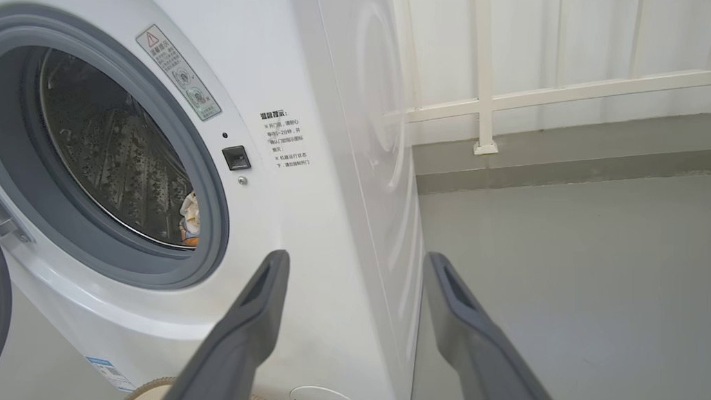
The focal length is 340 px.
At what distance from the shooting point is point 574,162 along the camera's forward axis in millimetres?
919

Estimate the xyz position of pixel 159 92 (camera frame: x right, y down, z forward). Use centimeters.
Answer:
(-16.4, -9.0, 27.9)

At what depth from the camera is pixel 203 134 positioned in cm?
29.2

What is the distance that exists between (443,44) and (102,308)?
3.150 ft

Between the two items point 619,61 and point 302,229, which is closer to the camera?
point 302,229

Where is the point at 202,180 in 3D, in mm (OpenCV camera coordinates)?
(-143, -18, 314)

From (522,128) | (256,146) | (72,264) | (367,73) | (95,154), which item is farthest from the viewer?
(522,128)

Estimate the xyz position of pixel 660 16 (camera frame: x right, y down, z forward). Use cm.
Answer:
(75.0, -45.0, 81.9)

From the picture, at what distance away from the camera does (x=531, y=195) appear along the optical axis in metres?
0.943

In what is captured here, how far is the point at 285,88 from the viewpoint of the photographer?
23.7 centimetres

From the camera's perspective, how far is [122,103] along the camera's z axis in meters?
0.577

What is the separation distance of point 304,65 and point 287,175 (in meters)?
0.087

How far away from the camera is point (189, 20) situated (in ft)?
0.743

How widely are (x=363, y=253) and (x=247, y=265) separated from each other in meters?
0.139

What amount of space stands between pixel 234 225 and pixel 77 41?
20.5cm

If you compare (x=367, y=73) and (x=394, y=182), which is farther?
(x=394, y=182)

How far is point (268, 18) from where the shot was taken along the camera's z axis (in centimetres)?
21.6

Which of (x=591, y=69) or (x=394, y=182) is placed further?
(x=591, y=69)

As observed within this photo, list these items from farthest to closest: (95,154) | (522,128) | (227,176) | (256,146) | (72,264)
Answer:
(522,128) → (95,154) → (72,264) → (227,176) → (256,146)

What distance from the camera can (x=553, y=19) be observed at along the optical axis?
2.838 ft

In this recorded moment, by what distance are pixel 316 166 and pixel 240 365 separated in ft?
0.670

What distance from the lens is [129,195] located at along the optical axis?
1.769 ft

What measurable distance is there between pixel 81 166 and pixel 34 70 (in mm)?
156
